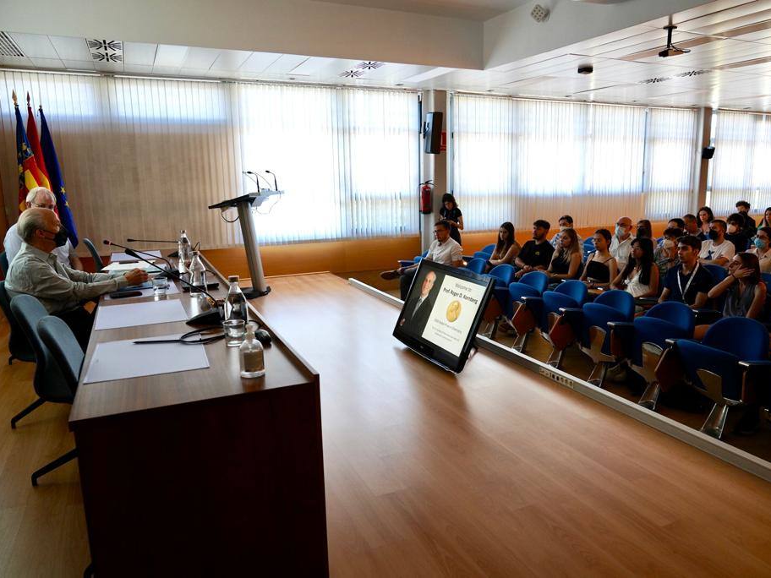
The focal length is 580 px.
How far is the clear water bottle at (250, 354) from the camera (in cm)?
226.6
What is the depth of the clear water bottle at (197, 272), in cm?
453.5
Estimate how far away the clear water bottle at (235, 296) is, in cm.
305.5
